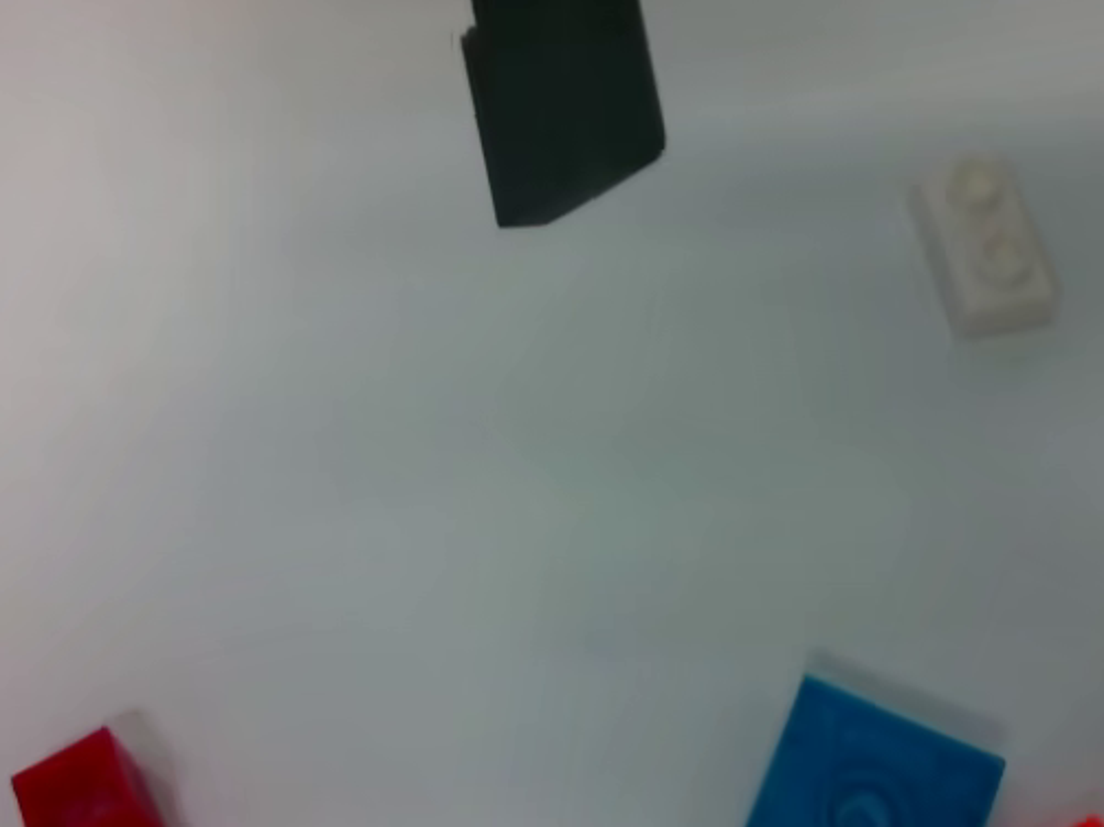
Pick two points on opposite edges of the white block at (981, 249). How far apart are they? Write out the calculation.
True size ≈ 1.9 cm
Edges: (933, 268), (1034, 230)
Size in pixels = √((1034 - 933)² + (268 - 230)²) = 108 px
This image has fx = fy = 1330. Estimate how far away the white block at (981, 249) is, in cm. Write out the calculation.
Distance = focal length × true size / size in pixels = 1330 × 1.9 / 108 = 23.4 cm
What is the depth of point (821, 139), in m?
0.257
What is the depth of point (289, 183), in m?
0.254
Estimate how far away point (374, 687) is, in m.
0.213
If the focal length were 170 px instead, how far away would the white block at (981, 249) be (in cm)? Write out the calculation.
Distance = focal length × true size / size in pixels = 170 × 1.9 / 108 = 3.0 cm
